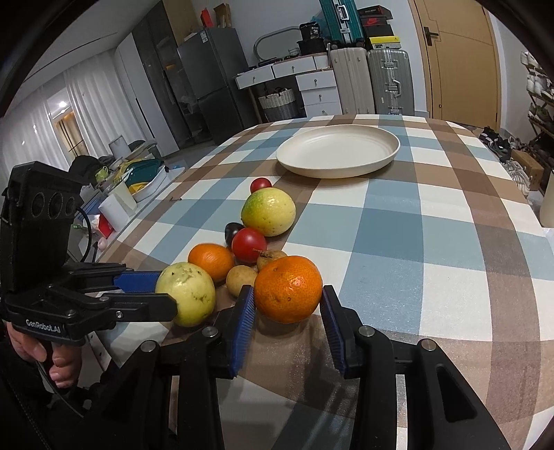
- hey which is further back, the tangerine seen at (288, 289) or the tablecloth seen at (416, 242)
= tablecloth
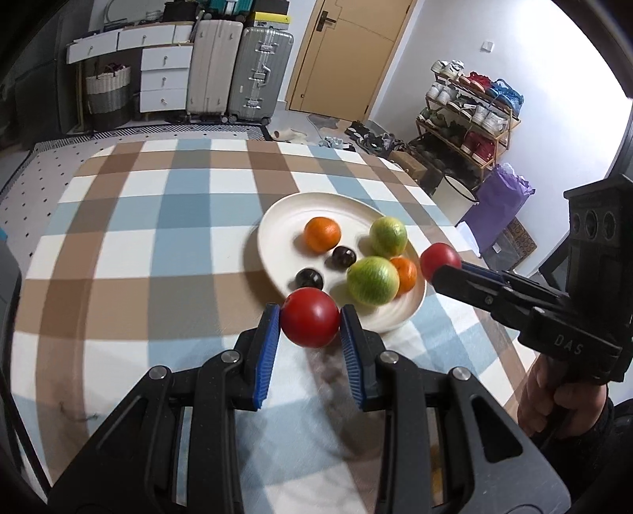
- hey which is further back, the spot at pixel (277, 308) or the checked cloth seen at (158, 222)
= checked cloth seen at (158, 222)
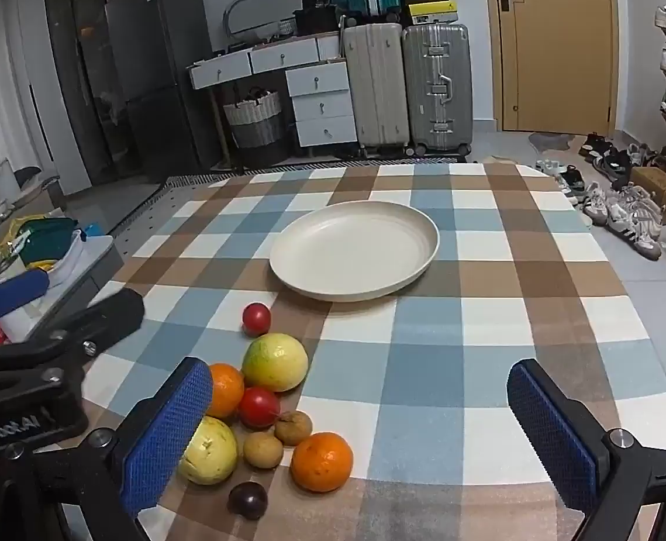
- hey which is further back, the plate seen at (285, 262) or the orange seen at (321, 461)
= plate
